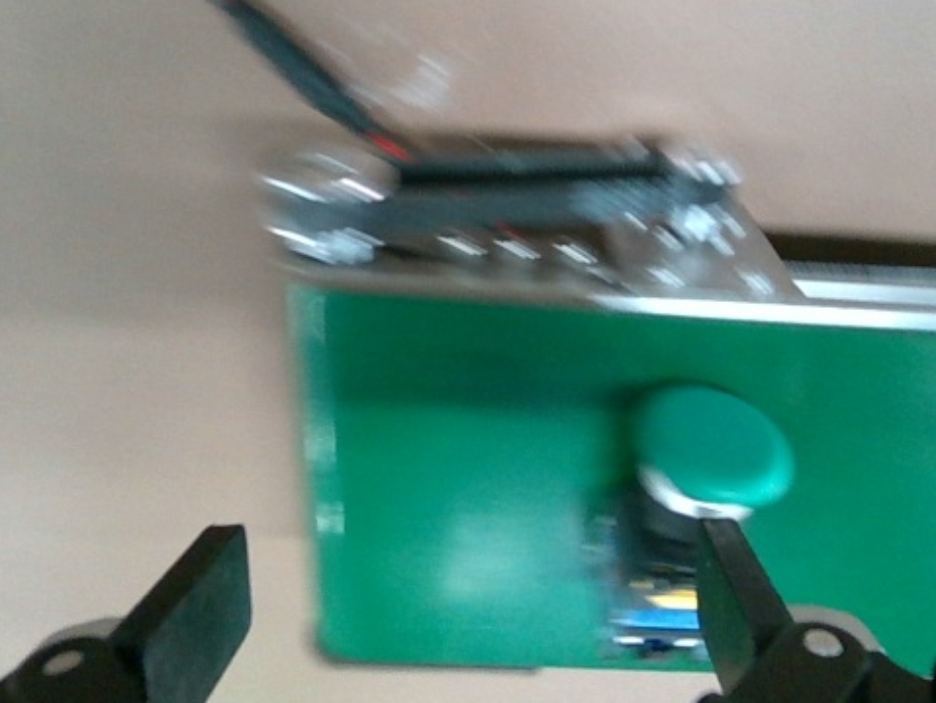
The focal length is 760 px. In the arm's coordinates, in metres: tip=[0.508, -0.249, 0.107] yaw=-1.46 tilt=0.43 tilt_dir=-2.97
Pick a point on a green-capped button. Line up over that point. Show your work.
Green-capped button: at (707, 447)
Spot straight below the gripper: (480, 395)
Offset right in the image ≈ 0.058 m
Offset up in the image ≈ -0.009 m
Image right, in the arm's axes = (cos(yaw), sin(yaw)) = (cos(-1.46), sin(-1.46)) = (0.111, -0.994)
Image up, in the arm's axes = (-sin(yaw), cos(yaw)) = (0.994, 0.111)
Move = offset right · image right + offset up · image up = 0.058 · (0.111, -0.994) + (-0.009) · (0.994, 0.111) = (-0.003, -0.059) m
New position = tip + move = (0.508, -0.249) + (-0.003, -0.059) = (0.505, -0.308) m
Distance to move = √((-0.003)² + (-0.059)²) = 0.059 m
Already lined up (within 0.02 m)? 0.059 ≥ 0.02, so no
